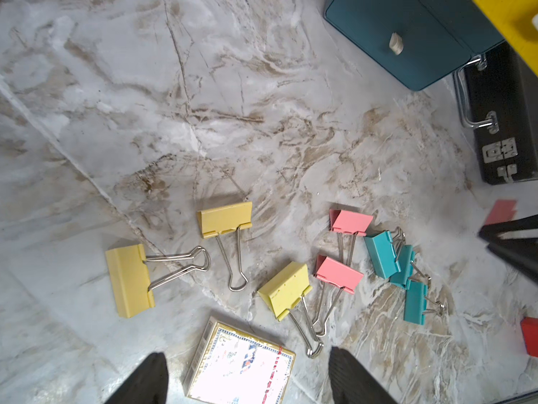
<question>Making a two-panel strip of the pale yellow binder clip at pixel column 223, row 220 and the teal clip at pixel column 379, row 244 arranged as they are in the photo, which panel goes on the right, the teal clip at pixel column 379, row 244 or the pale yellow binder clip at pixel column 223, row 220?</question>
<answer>The teal clip</answer>
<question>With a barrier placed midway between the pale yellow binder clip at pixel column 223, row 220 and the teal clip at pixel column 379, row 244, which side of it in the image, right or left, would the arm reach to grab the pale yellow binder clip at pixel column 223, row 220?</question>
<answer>Left</answer>
